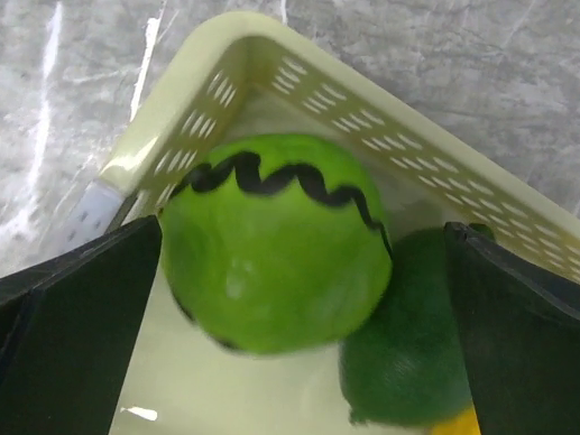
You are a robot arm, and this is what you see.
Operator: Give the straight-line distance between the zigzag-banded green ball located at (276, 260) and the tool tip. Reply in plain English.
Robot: I'd put it at 1.7 cm.
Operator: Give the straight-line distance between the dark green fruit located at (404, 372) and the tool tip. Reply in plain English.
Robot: I'd put it at 7.1 cm.
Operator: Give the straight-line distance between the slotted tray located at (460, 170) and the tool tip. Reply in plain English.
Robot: I'd put it at 5.8 cm.
